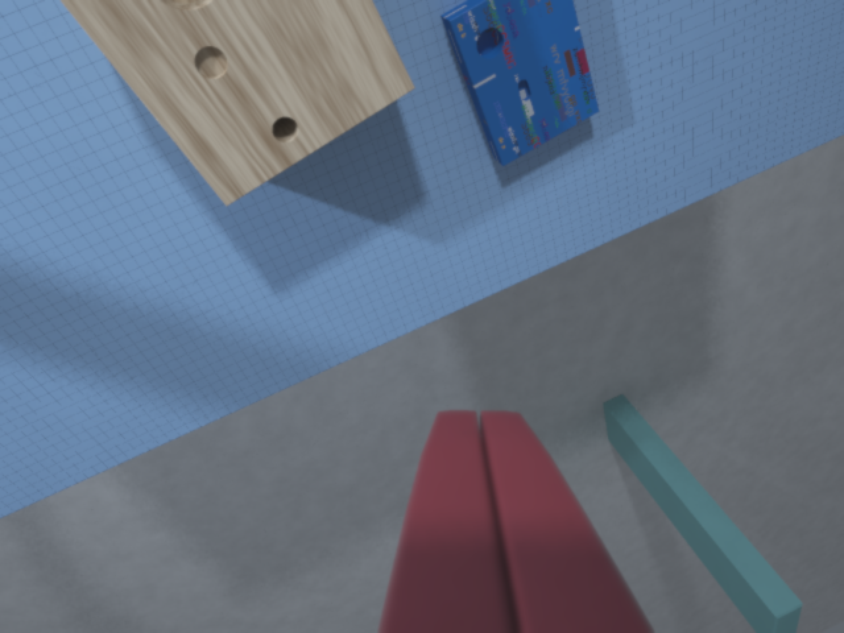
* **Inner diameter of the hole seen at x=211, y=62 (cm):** 1.7
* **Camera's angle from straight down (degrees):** 40
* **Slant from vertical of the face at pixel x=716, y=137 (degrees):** 90
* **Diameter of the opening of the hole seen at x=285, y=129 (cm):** 1.5
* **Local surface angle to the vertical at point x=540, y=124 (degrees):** 90
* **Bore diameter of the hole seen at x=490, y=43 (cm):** 2.0
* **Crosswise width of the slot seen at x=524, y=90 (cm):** 0.8
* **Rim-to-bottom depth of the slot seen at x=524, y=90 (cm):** 0.5
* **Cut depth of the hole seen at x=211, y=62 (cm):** 0.4
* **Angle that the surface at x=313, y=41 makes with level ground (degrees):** 0
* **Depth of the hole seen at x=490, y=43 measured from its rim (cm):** 1.0
